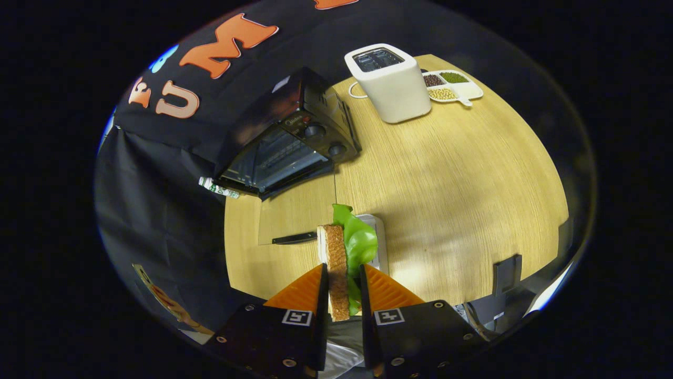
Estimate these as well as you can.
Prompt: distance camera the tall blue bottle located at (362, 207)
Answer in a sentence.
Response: I can't answer that: there isn't a tall blue bottle in the photo.

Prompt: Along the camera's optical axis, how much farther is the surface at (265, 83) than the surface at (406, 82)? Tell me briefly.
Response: 257mm behind.

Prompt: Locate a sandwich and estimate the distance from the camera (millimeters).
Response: (336, 262), 132mm

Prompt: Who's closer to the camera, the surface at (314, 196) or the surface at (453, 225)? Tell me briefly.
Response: The surface at (453, 225).

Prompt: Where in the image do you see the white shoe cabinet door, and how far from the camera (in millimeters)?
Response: I don't see any white shoe cabinet door in this image.

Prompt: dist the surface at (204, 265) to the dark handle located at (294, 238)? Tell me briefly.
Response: Roughly 773mm in a straight line.

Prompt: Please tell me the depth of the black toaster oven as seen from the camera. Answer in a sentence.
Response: The depth is 240mm.

